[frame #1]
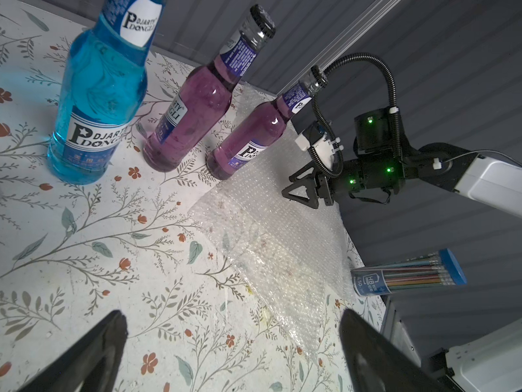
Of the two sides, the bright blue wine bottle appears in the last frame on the left.
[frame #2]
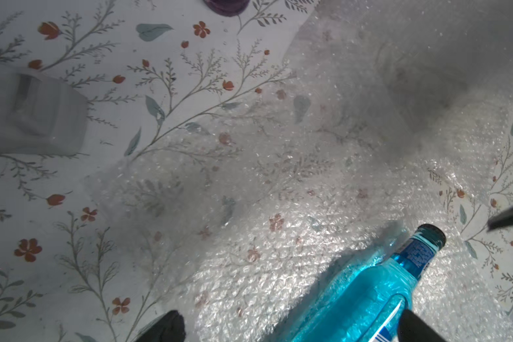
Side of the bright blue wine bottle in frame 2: right.
